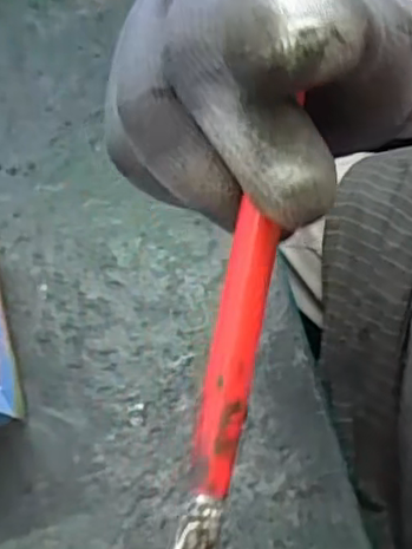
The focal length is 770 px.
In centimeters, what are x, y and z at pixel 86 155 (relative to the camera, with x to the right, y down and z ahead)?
(-6.5, -6.6, 42.7)

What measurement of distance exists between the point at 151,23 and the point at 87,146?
9.97 inches

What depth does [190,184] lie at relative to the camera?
181mm

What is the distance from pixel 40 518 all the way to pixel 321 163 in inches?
10.23

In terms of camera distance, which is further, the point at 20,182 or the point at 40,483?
the point at 20,182

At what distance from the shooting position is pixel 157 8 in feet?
0.59

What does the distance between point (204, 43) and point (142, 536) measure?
0.26 metres

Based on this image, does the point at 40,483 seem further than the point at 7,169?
No

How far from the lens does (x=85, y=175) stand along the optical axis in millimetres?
423

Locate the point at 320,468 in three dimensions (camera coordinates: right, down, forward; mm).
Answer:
(53, 87, 361)

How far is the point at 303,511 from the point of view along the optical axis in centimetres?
35.6

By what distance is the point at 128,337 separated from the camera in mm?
390

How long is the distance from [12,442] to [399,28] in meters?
0.28

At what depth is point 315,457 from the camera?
36.3 cm

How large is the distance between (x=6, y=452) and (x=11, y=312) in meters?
0.07

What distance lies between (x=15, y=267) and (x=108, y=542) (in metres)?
0.14

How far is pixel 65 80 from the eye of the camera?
43.6 cm

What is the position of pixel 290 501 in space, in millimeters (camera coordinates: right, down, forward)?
(39, 99, 357)

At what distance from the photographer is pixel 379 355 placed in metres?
0.54

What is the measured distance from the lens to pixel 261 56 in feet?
0.47
